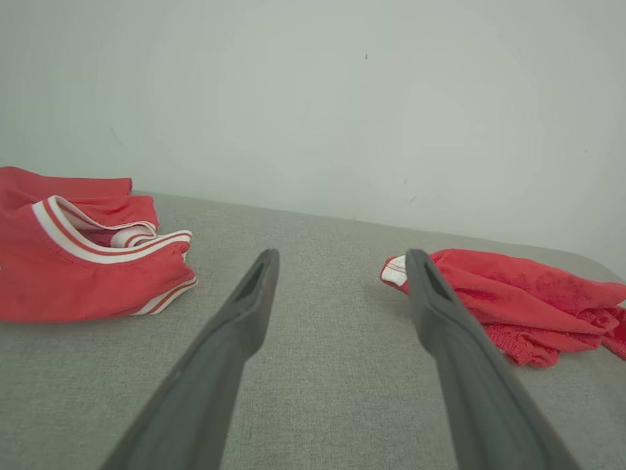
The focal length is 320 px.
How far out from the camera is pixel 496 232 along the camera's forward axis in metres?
0.755

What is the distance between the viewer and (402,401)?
0.789 ft

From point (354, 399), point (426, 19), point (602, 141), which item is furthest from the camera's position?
point (602, 141)

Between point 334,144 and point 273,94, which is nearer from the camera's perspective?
point 273,94

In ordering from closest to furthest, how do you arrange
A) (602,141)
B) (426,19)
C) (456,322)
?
(456,322)
(426,19)
(602,141)

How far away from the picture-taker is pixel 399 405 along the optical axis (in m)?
0.238

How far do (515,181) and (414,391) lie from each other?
0.631 m

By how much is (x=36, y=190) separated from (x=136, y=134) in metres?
0.276

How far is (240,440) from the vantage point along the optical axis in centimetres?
20.2

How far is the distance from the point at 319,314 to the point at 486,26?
1.919 feet

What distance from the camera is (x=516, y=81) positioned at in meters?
0.576

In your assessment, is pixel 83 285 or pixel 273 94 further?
pixel 273 94

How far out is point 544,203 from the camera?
72.9cm

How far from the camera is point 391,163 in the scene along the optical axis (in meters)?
0.635

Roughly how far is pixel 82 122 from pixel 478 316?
0.652 m

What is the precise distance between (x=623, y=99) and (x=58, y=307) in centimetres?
99.8

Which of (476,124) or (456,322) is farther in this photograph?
(476,124)

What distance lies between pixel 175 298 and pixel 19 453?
13.1cm

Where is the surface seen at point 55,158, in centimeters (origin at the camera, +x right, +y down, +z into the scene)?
(-44.9, -13.3, 57.1)

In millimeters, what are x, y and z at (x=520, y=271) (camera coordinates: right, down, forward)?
(215, 39, 315)

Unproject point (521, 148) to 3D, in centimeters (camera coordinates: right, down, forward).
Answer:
(45.3, -18.8, 65.0)

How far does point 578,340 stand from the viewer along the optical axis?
300 millimetres

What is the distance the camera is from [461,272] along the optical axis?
0.282 metres
